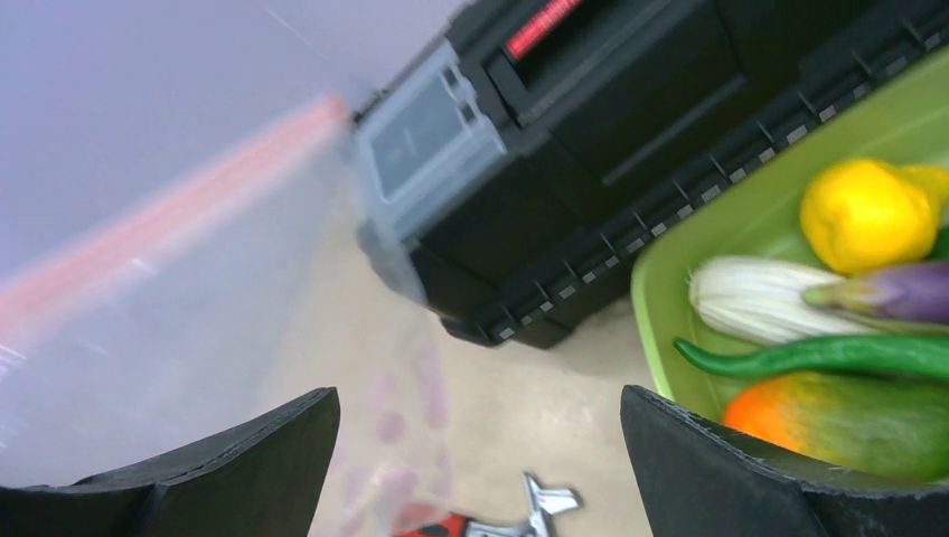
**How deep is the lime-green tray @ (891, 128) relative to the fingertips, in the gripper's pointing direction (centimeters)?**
19.6

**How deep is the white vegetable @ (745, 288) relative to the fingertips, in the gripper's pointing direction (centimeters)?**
14.7

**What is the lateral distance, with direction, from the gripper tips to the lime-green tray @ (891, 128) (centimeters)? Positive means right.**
+26.0

